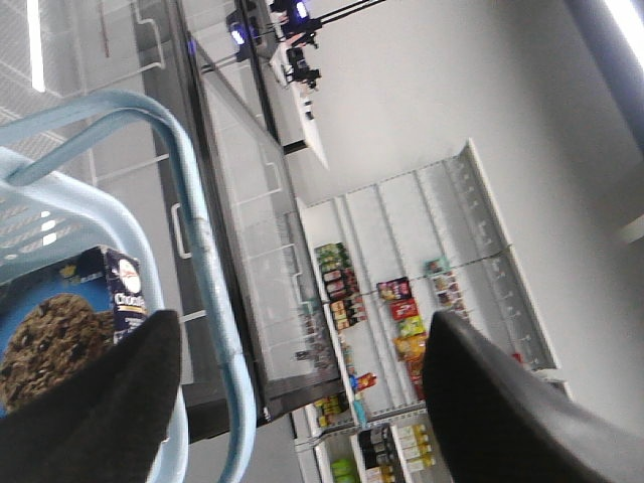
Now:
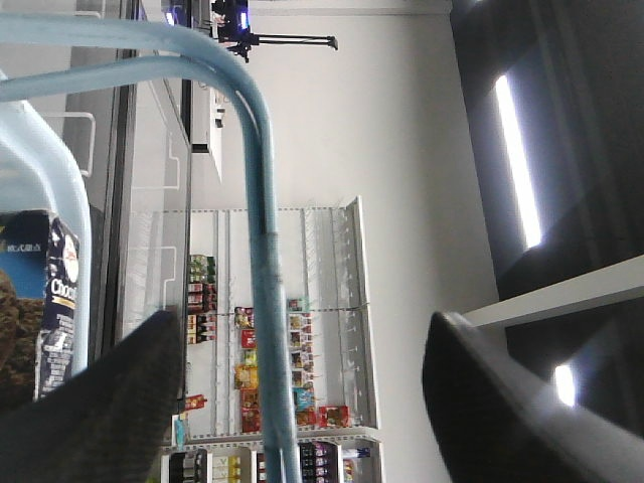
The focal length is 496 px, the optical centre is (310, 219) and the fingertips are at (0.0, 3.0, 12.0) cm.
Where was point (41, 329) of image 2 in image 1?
[115, 331]
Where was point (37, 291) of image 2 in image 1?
[106, 305]
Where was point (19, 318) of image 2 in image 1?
[100, 327]
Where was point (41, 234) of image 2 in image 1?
[100, 264]
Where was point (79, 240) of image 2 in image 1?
[140, 261]
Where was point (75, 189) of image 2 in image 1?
[129, 223]
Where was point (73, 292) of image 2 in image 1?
[138, 300]
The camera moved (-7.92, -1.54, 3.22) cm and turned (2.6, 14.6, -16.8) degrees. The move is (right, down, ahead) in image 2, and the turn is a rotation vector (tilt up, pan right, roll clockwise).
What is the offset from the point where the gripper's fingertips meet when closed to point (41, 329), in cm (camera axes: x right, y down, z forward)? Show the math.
Same point in image 1: (115, 331)
Lens distortion: small
Corrected for the turn = (115, 331) rotated by (-2.6, -14.6, 16.8) degrees = (-86, 282)
Parallax in x = -86 - 41 = -127 px
Pixels from centre = -86 - 310 = -396 px
Depth = (focal length · move right - pixels from centre · move ahead) / parallax = (496 · (-7.92) - (-396) · 3.22) / (-127) = (-3928.32 - (-1275.12)) / (-127) = -2653.2 / (-127) = 20.9 cm
Right of the camera = (x - centre x) · depth / focal length = (41 - 310) · 20.9 / 496 = -11.3 cm
Down from the camera = (y - centre y) · depth / focal length = (329 - 219) · 20.9 / 496 = 4.6 cm
From the fingertips = (right, down, depth) - fingertips = (-11.3, 4.6, 20.9) - (0.0, 3.0, 12.0) = (-11.3, 1.6, 8.9) cm
Would the fingertips close on that exact spot? no
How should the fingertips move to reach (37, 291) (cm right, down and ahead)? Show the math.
Same point in image 1: (106, 305)
Lens distortion: small
Corrected for the turn = (106, 305) rotated by (-2.6, -14.6, 16.8) degrees = (-88, 250)
Parallax in x = -88 - 37 = -125 px
Pixels from centre = -88 - 310 = -398 px
Depth = (focal length · move right - pixels from centre · move ahead) / parallax = (496 · (-7.92) - (-398) · 3.22) / (-125) = (-3928.32 - (-1281.56)) / (-125) = -2646.76 / (-125) = 21.2 cm
Right of the camera ≈ -11.5 cm
Down from the camera ≈ 3.0 cm
From the fingertips = (right, down, depth) - fingertips = (-11.5, 3.0, 21.2) - (0.0, 3.0, 12.0) = (-11.5, 0.0, 9.2) cm
Would the fingertips close on that exact spot? no
